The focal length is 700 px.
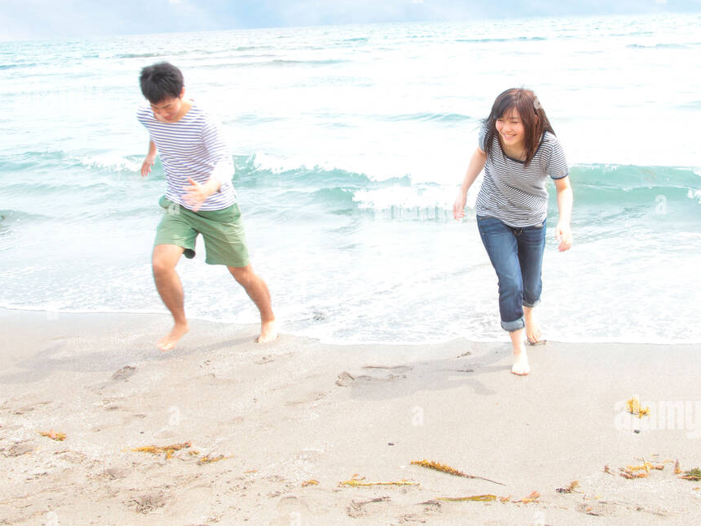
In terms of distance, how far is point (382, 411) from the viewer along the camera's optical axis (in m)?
3.79

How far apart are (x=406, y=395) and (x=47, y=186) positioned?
8924 millimetres

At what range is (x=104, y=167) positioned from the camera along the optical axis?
39.2ft

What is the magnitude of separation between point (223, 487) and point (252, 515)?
31cm

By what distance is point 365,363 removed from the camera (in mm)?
4485

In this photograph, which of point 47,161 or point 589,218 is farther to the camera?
point 47,161

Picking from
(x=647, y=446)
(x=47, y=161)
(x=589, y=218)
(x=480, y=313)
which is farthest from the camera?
(x=47, y=161)

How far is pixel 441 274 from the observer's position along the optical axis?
619 cm

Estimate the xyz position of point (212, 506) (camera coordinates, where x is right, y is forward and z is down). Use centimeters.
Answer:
(-54, 287, 97)

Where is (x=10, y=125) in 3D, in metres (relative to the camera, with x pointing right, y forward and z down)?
(-8.13, 17.63, -3.33)

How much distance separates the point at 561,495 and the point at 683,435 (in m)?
0.87

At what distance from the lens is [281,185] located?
10410 millimetres

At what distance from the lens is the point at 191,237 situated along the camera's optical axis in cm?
472

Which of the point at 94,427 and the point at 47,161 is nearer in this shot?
the point at 94,427

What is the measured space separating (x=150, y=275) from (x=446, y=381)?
360 cm

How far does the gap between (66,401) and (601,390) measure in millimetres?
3039

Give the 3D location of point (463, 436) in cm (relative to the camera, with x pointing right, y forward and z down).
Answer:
(56, 345, 86)

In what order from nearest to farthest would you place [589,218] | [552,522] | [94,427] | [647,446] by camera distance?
[552,522] < [647,446] < [94,427] < [589,218]

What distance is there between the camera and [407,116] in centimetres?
1511

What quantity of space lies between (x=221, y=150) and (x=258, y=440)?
185 cm

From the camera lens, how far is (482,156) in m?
4.07

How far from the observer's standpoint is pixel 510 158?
3.92 m

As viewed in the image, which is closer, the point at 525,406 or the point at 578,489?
the point at 578,489
